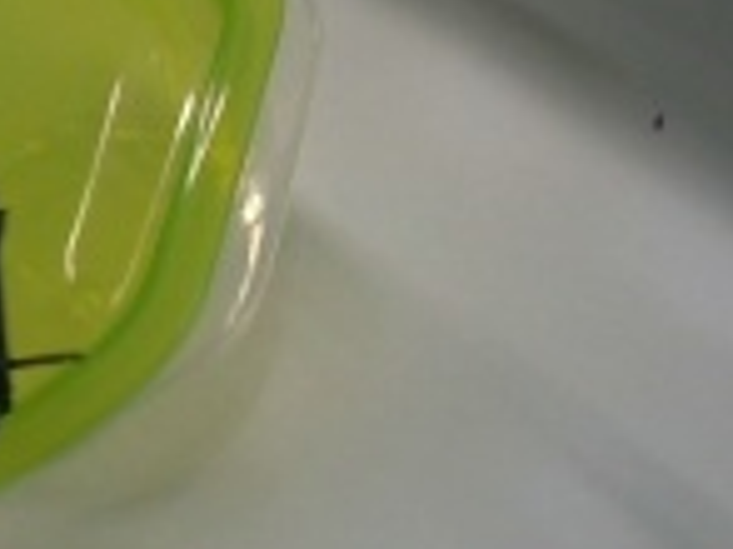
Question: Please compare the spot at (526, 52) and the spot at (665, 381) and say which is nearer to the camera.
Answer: spot at (665, 381)

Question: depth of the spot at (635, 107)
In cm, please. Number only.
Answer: 18.4

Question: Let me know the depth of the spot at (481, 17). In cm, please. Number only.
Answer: 19.9

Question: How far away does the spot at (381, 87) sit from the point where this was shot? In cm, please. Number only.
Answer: 19.8

